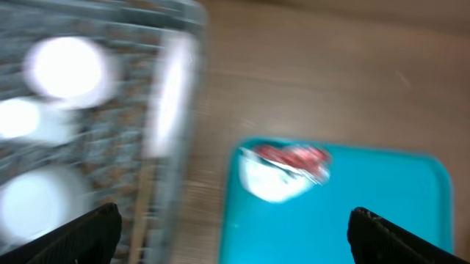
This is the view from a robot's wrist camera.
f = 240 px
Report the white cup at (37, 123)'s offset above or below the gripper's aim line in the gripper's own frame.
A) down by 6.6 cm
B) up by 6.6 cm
A
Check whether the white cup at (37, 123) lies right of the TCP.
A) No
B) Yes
A
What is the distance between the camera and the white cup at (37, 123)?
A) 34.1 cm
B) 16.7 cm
A
